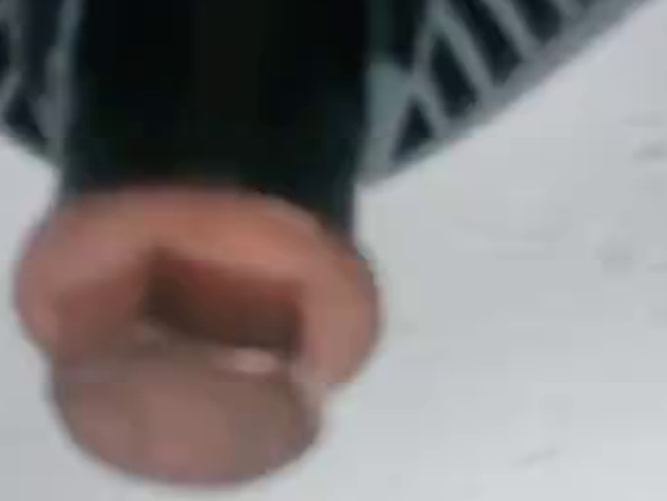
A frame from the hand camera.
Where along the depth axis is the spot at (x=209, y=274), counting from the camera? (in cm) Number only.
10.1
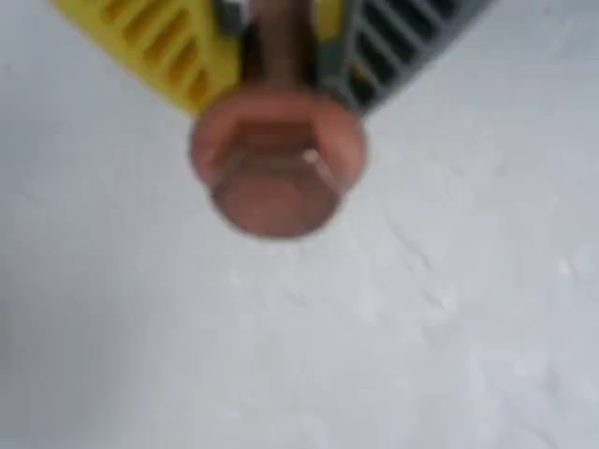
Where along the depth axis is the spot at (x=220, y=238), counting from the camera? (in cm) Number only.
17.8
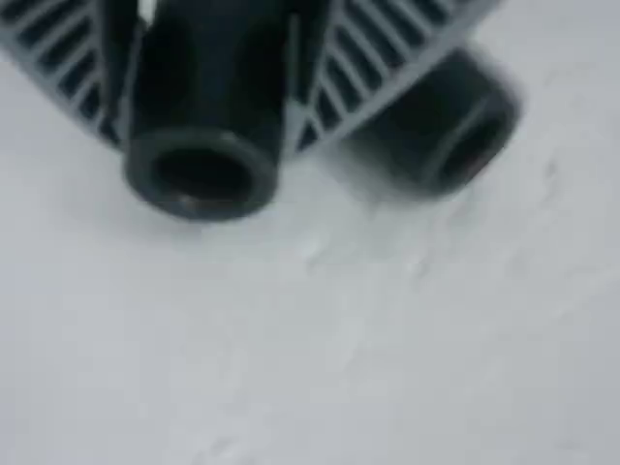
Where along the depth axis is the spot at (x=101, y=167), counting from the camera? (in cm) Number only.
13.0
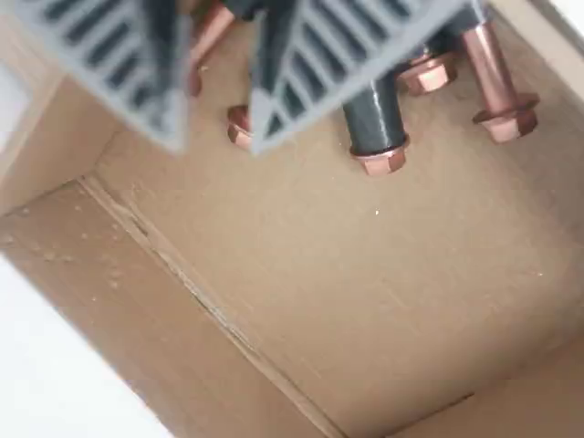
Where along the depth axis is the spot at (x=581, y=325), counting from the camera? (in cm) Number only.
16.8
